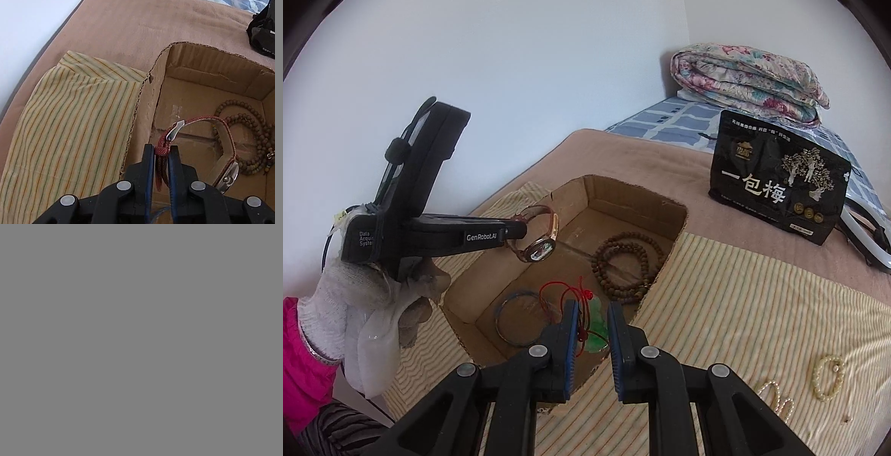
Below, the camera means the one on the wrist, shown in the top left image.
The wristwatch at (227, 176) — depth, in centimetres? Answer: The wristwatch at (227, 176) sits about 10.8 centimetres away.
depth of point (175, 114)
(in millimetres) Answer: Somewhere near 214 millimetres.
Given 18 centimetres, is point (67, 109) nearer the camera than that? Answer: No.
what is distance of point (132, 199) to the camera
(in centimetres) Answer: Roughly 7.6 centimetres from the viewpoint.
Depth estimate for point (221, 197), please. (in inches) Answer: 2.6 inches, roughly.
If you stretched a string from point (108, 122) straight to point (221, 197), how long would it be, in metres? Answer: Around 0.165 metres.
